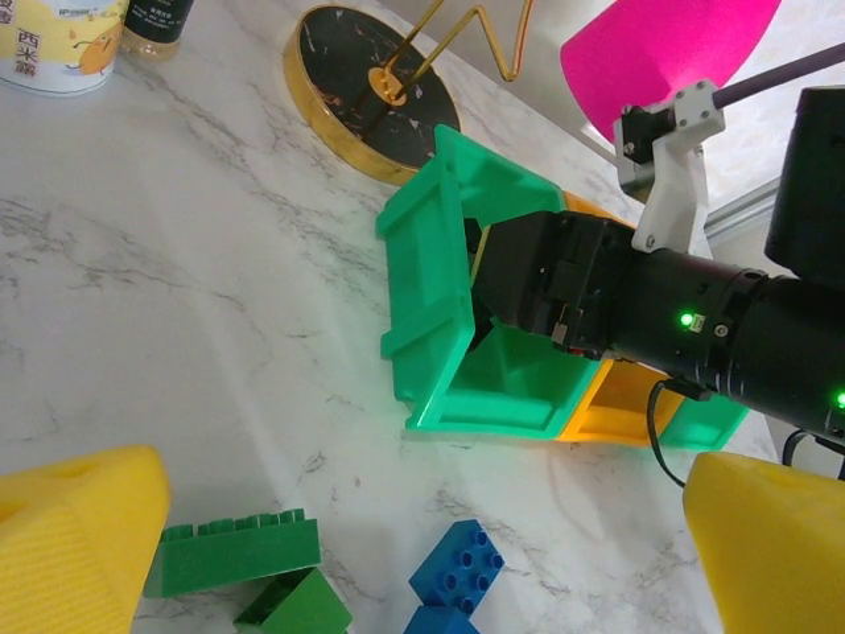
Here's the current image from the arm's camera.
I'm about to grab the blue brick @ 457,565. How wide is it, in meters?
0.047 meters
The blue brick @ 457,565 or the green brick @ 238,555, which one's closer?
the green brick
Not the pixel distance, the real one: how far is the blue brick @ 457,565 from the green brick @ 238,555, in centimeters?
12.4 centimeters
